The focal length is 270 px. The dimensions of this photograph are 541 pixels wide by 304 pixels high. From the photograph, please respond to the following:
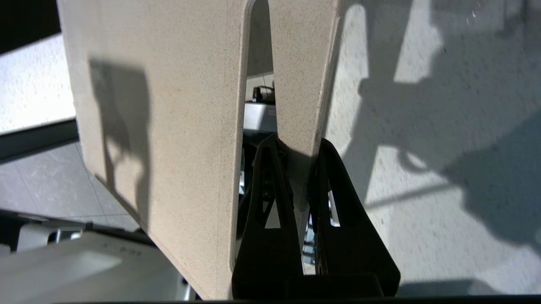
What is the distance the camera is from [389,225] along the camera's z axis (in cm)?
27.9

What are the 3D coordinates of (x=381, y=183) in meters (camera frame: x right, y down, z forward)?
(0.109, 0.030, 0.270)

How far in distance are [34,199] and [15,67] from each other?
2024 mm

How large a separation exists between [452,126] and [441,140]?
1.5 centimetres

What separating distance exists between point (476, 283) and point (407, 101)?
0.197 metres

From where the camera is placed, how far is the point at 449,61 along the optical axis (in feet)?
0.736

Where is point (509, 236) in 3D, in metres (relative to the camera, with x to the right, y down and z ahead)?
(0.221, 0.078, 0.249)

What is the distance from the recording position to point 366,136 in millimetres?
262

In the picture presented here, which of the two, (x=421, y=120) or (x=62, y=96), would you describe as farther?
(x=62, y=96)

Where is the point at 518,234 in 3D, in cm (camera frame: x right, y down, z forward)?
(22.7, 7.5, 24.7)

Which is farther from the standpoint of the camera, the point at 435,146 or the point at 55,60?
the point at 55,60

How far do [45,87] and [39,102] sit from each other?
0.031 meters

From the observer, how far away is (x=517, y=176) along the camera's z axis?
23.4 centimetres

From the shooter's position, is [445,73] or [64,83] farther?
[64,83]

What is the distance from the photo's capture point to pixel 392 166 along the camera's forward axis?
0.263 metres

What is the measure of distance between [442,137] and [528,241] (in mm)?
125

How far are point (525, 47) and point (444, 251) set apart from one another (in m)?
0.192

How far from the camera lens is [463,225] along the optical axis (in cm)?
25.8

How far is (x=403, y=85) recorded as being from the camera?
24.0cm

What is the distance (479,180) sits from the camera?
0.800 feet

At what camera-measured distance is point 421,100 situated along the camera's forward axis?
0.240m
